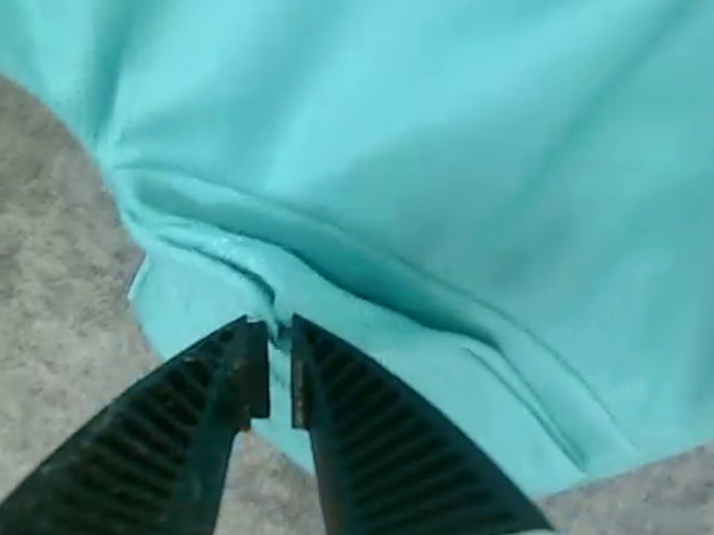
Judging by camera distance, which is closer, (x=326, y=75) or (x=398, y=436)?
(x=398, y=436)

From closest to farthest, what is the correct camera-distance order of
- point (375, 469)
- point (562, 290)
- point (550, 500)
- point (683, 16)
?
point (375, 469)
point (683, 16)
point (562, 290)
point (550, 500)

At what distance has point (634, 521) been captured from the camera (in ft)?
0.683

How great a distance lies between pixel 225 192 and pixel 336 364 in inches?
1.70

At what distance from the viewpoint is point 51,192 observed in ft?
0.493

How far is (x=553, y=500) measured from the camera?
20.4 centimetres

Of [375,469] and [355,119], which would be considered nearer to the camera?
[375,469]

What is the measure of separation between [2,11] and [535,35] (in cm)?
9.2

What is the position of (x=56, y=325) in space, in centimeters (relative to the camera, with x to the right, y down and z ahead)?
(-7.4, 1.4, 17.3)

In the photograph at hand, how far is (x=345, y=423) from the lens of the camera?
10.6cm

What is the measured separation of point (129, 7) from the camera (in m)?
0.119

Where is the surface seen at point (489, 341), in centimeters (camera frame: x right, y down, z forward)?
(2.9, 1.6, 16.1)

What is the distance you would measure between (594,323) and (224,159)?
85mm

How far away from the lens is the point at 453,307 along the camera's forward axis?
157 millimetres

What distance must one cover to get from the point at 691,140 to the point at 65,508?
0.119 meters

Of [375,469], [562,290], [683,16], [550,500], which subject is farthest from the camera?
[550,500]

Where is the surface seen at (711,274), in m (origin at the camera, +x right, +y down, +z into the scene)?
(0.070, 0.001, 0.149)

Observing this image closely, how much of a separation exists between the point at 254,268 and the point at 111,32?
0.051 m

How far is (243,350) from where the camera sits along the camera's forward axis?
4.76 inches

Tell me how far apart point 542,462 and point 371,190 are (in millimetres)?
84

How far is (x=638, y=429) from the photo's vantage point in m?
0.170

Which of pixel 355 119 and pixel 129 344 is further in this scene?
pixel 129 344

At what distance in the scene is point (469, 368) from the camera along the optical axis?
0.164 m
